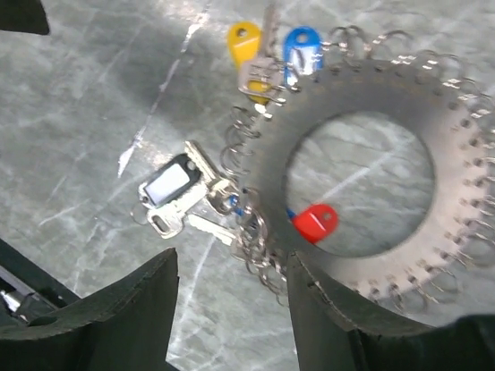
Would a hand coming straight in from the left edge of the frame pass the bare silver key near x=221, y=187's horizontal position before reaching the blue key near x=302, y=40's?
yes
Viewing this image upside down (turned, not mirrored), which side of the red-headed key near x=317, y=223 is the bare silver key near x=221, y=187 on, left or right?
right
